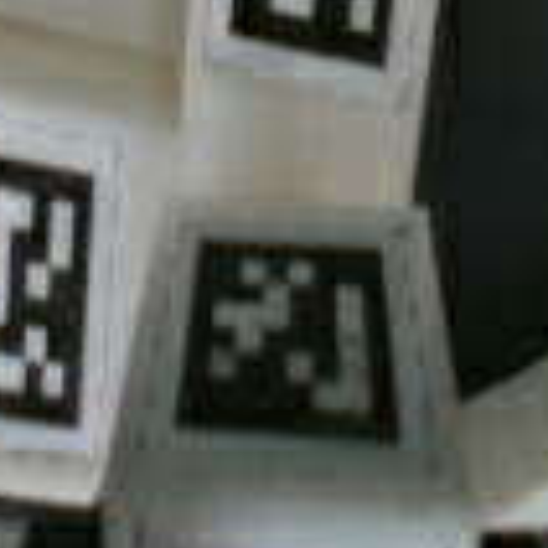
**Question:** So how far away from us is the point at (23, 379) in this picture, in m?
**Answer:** approximately 0.115m

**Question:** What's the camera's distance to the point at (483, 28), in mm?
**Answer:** approximately 212mm

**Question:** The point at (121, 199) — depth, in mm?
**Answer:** approximately 111mm

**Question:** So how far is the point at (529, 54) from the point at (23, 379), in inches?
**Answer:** approximately 5.9in

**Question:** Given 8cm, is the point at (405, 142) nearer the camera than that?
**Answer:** no

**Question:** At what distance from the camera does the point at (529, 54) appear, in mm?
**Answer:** approximately 215mm

